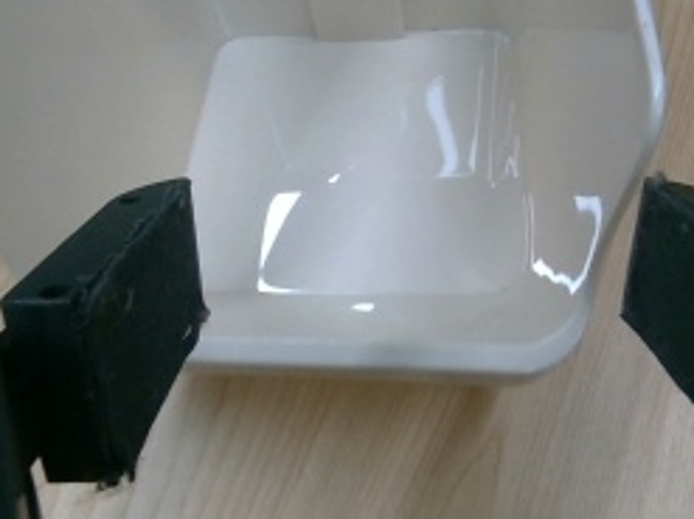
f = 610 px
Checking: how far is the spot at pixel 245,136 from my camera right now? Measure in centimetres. 23.9 centimetres.
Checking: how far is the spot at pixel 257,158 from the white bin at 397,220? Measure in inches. 2.4 inches.
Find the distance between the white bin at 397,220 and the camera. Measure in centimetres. 21.3 centimetres.
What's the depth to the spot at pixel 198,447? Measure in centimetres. 19.0 centimetres.
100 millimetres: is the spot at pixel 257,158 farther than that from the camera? Yes.
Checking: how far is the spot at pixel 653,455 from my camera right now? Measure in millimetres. 169 millimetres.
